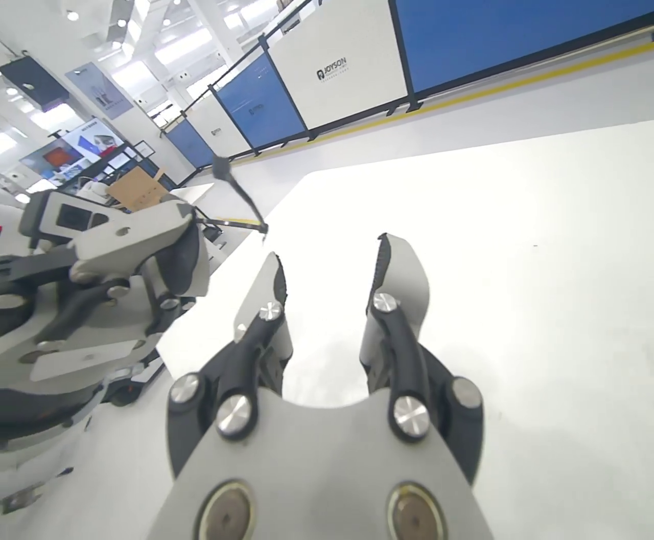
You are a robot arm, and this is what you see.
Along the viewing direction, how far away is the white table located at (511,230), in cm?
That's 28.0 cm.
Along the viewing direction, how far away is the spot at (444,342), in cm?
That's 23.6 cm.
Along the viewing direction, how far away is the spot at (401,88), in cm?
That's 247.8 cm.
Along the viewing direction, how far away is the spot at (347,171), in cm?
That's 59.4 cm.
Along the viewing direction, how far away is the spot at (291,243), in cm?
That's 48.0 cm.
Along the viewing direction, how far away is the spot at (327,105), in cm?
That's 295.0 cm.
